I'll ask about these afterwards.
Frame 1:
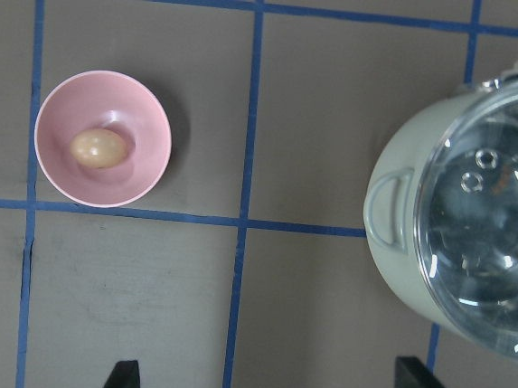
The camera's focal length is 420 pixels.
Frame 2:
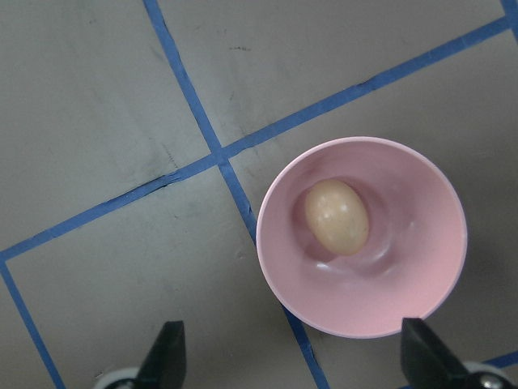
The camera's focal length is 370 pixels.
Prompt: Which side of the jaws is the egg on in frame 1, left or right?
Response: left

